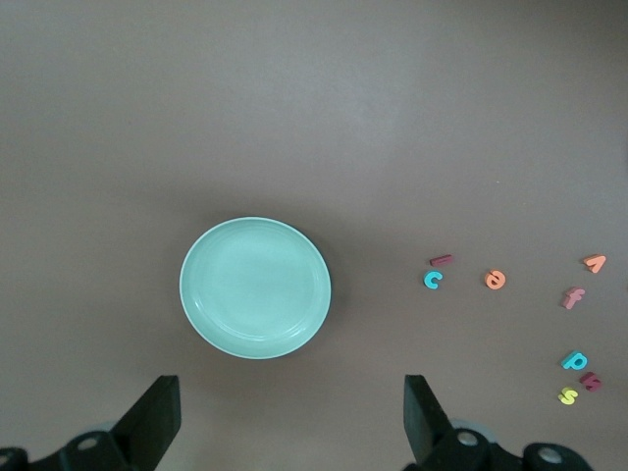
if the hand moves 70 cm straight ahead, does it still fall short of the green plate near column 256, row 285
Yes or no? no
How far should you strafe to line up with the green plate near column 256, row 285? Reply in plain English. 7.2 cm to the left, approximately.
